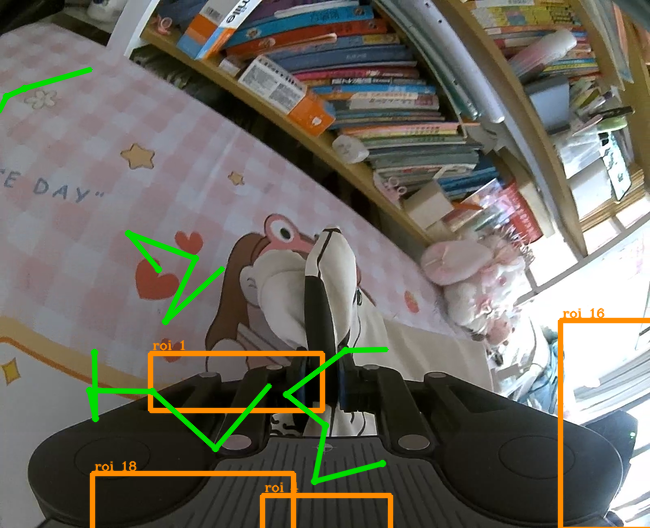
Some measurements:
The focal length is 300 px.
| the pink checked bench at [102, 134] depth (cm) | 19.4 |
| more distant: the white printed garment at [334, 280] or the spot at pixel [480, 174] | spot at pixel [480, 174] |
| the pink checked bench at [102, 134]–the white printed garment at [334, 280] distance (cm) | 24.6 |
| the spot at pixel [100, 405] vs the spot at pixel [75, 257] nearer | spot at pixel [100, 405] |
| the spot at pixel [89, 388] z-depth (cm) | 12.1 |
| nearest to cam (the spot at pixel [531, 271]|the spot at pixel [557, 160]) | spot at pixel [557, 160] |
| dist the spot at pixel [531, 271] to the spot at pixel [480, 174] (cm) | 31.0 |
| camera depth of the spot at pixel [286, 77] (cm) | 34.5 |
